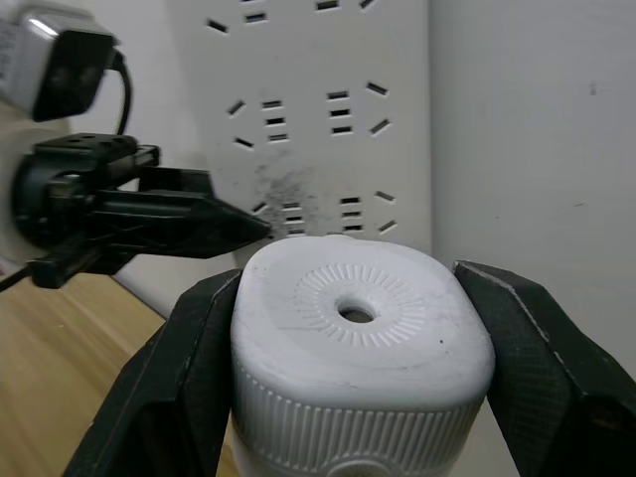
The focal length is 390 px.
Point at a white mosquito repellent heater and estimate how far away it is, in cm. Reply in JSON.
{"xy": [358, 348], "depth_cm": 7.5}
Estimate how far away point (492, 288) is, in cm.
8.3
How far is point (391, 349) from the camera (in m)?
0.075
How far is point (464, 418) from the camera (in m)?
0.071
